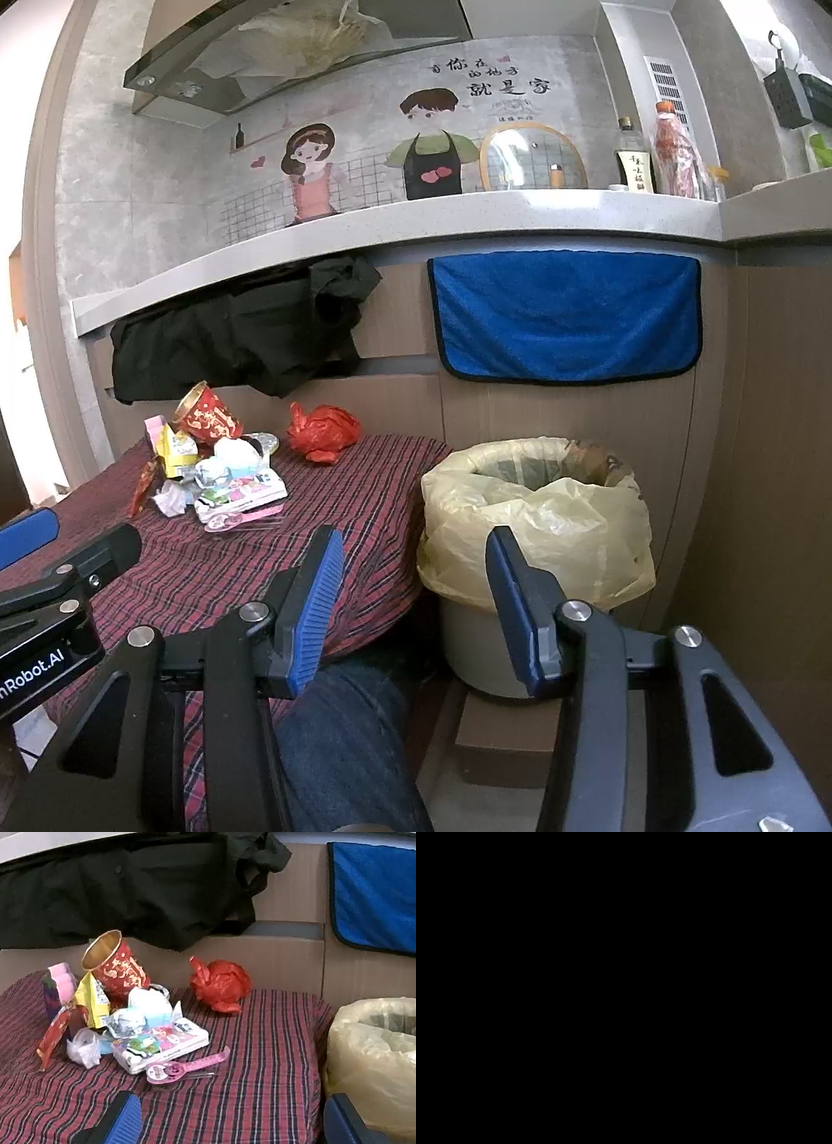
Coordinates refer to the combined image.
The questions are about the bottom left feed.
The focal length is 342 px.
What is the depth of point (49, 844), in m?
0.523
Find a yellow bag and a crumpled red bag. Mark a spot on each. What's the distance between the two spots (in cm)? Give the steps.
Yellow bag: pixel (411, 1070), depth ≈ 33.5 cm
Crumpled red bag: pixel (221, 985), depth ≈ 48.9 cm
Difference in the image plane ≈ 23.6 cm
Depth difference = 48.9 - 33.5 = 15.4 cm
Straight-line distance = √(difference in the image plane² + depth difference²) = √(23.6² + 15.4²) = 28.2 cm
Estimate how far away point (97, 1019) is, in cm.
35.6
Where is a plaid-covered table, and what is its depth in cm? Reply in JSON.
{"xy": [20, 1120], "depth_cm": 29.5}
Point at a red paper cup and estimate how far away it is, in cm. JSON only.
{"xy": [114, 963], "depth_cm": 40.5}
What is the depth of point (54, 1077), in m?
0.362
